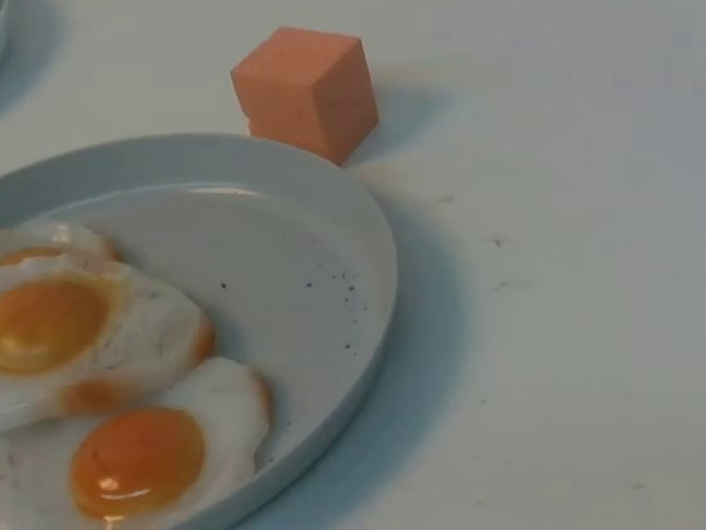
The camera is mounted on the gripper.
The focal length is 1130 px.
What's the z-distance of the fried eggs at [49, 331] from the camera? About 378 mm from the camera.
How far is it from the fried eggs at [49, 331] over to point [655, 73]? Looks like 262 mm.
What's the length of the vector from point [416, 358] to point [249, 395]? My estimate is 55 mm.
Work out which of point [496, 295] and point [500, 64] is closer to the camera. That's point [496, 295].
Is it point [604, 449] or point [610, 170] that's closer to the camera? Closer: point [604, 449]
Let me know the depth of point [249, 395]. That's 350 mm.
Range to point [655, 73]? 469 mm or so.
Point [416, 358] — depth? Around 365 mm.
